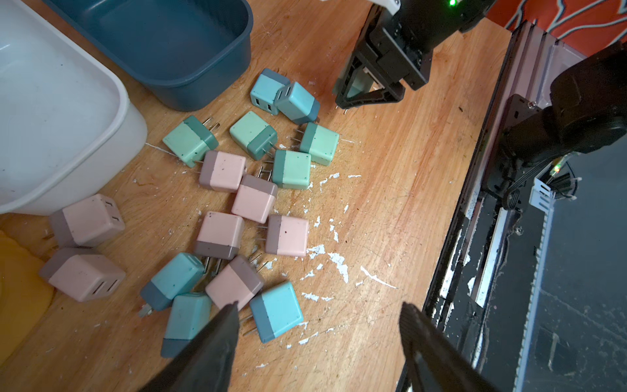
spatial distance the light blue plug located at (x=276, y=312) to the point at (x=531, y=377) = 32 centimetres.
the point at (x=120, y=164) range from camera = 25 centimetres.
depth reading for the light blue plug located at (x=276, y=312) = 22 centimetres.
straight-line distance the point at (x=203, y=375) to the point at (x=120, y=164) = 27 centimetres.
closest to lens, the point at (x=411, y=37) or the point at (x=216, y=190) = The point at (x=411, y=37).
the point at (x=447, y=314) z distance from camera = 27 centimetres.
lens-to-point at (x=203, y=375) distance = 7 centimetres.
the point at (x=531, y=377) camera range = 26 centimetres.
